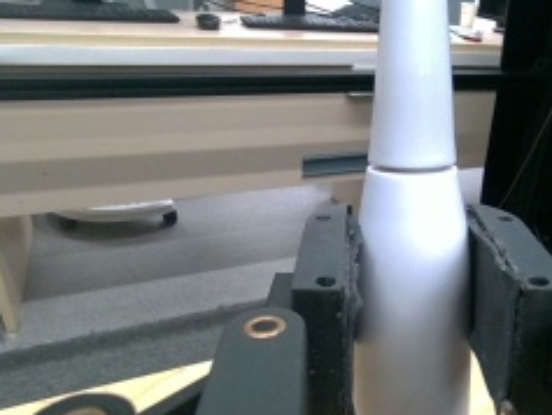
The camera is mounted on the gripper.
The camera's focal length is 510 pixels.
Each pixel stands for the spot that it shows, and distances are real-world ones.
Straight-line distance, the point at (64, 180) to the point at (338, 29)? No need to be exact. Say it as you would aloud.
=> Eighty-one centimetres
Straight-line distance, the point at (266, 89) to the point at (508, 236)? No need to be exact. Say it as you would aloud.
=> Ninety-three centimetres
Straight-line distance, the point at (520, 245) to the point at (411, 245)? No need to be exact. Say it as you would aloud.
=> Two centimetres
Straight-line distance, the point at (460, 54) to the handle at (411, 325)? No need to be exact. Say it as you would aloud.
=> One hundred forty-three centimetres
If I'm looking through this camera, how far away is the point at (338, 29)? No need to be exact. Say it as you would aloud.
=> One hundred forty-three centimetres
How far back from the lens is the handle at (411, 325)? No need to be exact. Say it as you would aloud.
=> Nine centimetres
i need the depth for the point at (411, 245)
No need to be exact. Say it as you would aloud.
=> Nine centimetres
